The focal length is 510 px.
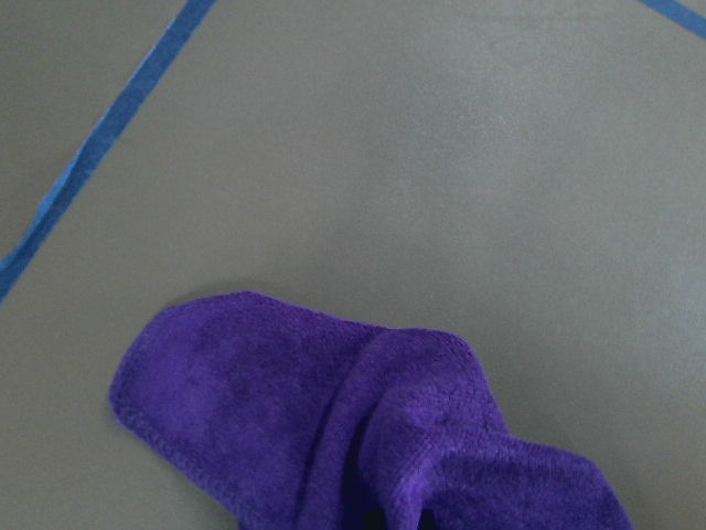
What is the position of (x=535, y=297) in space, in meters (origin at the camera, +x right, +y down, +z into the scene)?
(0.074, 0.014, 0.210)

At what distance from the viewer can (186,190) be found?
202 mm

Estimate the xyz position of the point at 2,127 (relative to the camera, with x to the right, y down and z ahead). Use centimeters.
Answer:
(-13.8, -5.3, 19.9)

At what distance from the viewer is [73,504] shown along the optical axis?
0.180m

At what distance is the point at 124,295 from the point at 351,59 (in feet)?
0.439

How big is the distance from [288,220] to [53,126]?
3.91 inches

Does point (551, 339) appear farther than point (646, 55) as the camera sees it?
No

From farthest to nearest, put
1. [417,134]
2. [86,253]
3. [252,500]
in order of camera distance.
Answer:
[417,134], [86,253], [252,500]

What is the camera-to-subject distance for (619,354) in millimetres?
210

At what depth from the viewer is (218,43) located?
213mm

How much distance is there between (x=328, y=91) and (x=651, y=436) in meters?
0.194

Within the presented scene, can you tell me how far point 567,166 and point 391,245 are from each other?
0.281 ft

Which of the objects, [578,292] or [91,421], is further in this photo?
[578,292]

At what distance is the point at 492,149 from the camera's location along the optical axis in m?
0.218

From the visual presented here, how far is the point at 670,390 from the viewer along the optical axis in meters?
0.209

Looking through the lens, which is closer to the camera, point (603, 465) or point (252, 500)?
point (252, 500)

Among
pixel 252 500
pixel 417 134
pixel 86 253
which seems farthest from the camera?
pixel 417 134

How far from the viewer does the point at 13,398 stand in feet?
0.603

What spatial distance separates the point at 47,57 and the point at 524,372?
0.230m

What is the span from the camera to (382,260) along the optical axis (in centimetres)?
20.6

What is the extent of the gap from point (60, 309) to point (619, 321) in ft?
0.725

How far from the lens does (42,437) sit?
0.183 m

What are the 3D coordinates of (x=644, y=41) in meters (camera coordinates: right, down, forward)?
(0.134, -0.102, 0.234)
